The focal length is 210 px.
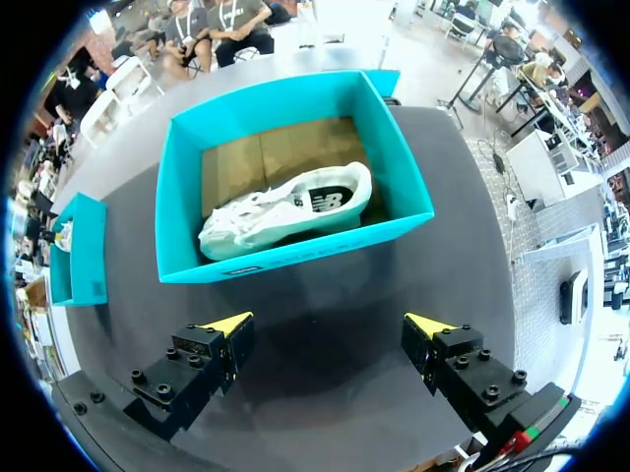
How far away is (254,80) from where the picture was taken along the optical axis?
1245 millimetres

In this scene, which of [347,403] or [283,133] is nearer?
[347,403]

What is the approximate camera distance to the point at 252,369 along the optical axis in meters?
0.318

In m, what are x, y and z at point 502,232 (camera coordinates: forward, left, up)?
(1.252, -1.410, 0.075)

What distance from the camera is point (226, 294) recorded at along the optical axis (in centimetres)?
34.0

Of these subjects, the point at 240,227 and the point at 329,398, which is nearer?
the point at 240,227

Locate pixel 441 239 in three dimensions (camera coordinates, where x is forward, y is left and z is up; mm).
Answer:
(379, -228, 5)

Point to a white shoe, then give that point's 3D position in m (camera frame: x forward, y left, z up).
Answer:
[284,211], at (0.260, 0.057, 0.038)

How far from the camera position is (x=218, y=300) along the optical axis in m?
0.337

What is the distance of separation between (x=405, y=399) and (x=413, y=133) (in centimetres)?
60.6

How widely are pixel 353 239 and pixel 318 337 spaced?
196 millimetres

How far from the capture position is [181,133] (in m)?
0.285

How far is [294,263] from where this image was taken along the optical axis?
35.1cm

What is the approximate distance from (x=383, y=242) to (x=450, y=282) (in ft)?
0.554

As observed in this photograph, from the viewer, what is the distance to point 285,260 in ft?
0.956

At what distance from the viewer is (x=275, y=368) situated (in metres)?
0.321

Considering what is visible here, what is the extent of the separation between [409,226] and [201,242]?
1.055 feet

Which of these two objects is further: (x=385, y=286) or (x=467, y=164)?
(x=467, y=164)
